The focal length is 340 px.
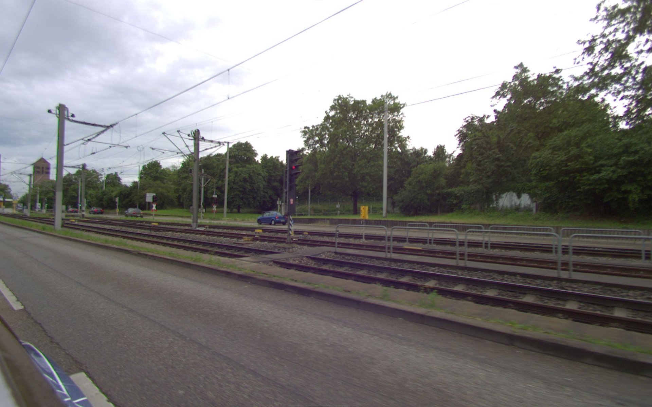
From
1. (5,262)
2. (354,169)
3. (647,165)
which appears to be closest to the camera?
(5,262)

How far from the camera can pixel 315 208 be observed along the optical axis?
235 ft

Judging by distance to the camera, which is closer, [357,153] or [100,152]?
[100,152]

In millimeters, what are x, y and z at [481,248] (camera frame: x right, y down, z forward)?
(6477, 1814, 13646)

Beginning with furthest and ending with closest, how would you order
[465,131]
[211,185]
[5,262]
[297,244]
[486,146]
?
1. [211,185]
2. [465,131]
3. [486,146]
4. [297,244]
5. [5,262]

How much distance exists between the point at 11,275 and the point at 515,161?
2986 centimetres

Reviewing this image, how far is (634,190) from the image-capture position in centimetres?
1873

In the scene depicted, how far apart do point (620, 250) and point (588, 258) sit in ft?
11.8

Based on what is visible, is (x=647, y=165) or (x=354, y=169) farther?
(x=354, y=169)

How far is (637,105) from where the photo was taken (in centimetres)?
2376

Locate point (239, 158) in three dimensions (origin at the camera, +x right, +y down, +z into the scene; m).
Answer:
(-17.02, -8.86, 71.23)

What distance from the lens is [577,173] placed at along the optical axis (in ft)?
68.4

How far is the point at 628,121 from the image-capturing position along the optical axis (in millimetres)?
26095

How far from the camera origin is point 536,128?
31.8 metres

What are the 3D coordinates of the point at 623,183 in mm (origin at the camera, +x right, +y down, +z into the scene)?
(17205, -1023, 19275)

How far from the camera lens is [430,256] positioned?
418 inches

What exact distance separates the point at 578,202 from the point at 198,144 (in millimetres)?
27227

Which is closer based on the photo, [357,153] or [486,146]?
[486,146]

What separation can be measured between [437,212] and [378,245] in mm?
21122

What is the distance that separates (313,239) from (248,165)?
56462 millimetres

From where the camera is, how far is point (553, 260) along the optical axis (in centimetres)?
972

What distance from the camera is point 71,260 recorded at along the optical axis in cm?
962

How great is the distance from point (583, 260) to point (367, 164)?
32344 millimetres
